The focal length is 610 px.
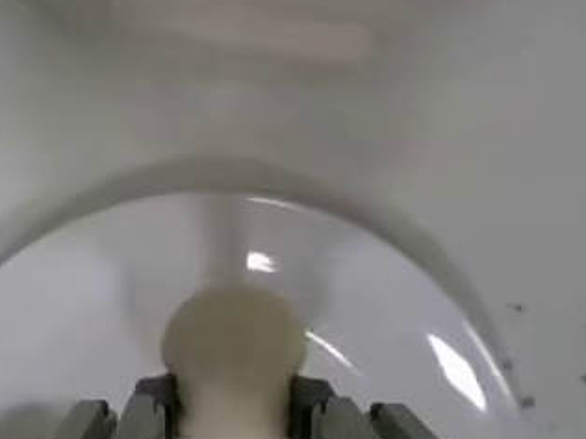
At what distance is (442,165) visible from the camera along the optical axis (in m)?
0.344

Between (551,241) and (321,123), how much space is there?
0.142 m

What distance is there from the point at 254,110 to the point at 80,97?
0.296 ft

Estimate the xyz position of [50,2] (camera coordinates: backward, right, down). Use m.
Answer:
(-0.302, -0.125, -0.112)

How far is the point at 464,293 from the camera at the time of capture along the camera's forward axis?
0.338 m

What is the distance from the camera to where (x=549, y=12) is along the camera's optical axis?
0.373 metres

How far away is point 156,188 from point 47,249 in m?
0.065

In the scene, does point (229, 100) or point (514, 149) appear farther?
point (514, 149)

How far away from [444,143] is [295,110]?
0.274 ft

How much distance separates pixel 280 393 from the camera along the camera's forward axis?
0.217 metres

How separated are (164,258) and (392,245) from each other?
0.122 meters

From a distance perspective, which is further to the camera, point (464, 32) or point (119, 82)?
point (464, 32)

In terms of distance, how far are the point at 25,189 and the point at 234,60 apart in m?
0.128

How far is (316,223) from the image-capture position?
30.1cm

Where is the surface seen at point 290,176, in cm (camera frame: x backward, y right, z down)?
(-32.2, -0.3, -2.2)

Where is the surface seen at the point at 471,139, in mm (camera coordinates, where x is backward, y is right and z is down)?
(-350, 95, -43)

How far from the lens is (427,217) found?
0.338m

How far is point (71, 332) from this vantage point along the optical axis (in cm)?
27.1

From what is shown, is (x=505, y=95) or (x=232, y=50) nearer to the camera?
(x=232, y=50)

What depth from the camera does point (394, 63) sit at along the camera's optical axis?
0.345 meters

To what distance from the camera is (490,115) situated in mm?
355
